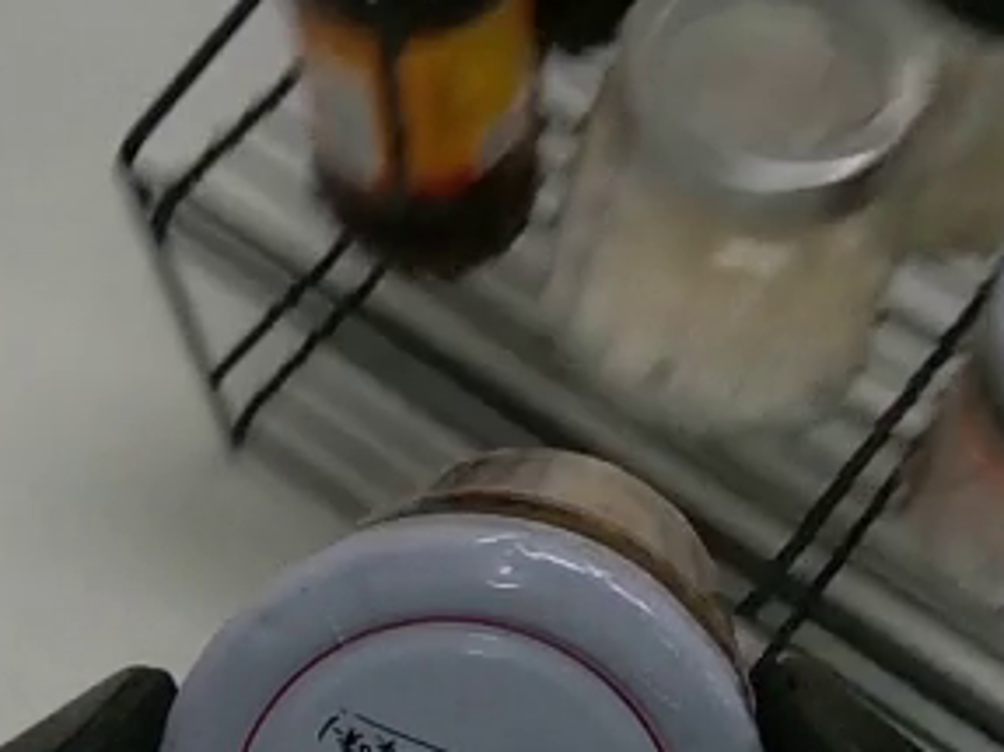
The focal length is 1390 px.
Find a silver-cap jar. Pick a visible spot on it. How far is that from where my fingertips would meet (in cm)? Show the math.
Where the fingertips would meet: pixel (469, 693), depth ~ 14.9 cm
Silver-cap jar: pixel (725, 243), depth ~ 30.3 cm
Forward = object depth - fingertip depth = 30.3 - 14.9 = 15.4 cm
Right of the fingertips ~ 5.1 cm
Down from the fingertips ~ -7.8 cm
Distance = sqrt(forward**2 + right**2 + down**2) = sqrt(15.4**2 + 5.1**2 + (-7.8)**2) = 18.0 cm
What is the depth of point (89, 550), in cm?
51.0
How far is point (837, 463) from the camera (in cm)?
52.0
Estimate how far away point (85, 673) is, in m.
0.490
